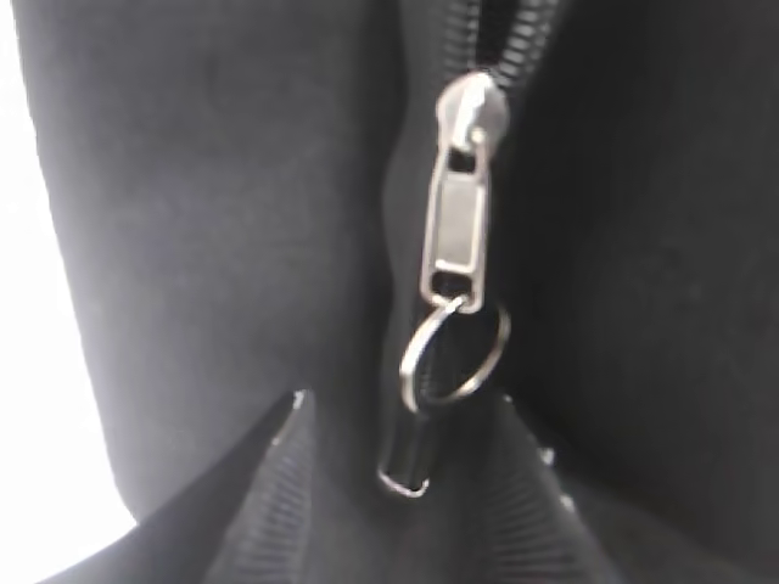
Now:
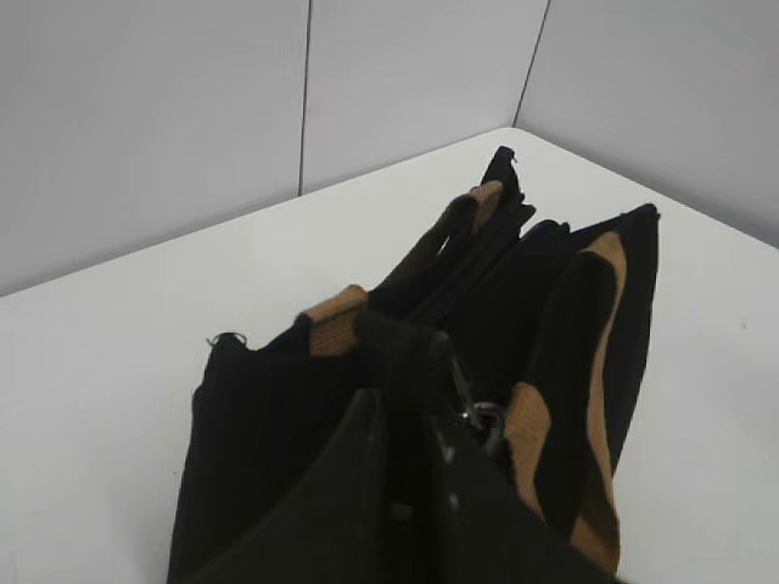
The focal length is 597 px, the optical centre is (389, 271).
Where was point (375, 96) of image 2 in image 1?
out of view
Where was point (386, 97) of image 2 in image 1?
out of view
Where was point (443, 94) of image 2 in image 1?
out of view
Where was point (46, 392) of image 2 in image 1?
out of view
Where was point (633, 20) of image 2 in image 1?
out of view
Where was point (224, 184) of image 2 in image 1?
out of view
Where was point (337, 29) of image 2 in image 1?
out of view
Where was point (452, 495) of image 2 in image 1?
on the gripper
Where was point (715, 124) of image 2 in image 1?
out of view
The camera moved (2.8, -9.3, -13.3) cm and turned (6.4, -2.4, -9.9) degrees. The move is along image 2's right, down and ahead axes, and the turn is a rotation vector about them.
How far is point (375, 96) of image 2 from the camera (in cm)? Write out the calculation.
In image 1: out of view, so can't triangulate
Estimated depth ~ 67.1 cm
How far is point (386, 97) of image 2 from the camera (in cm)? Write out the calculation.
In image 1: out of view, so can't triangulate
Estimated depth ~ 68.6 cm
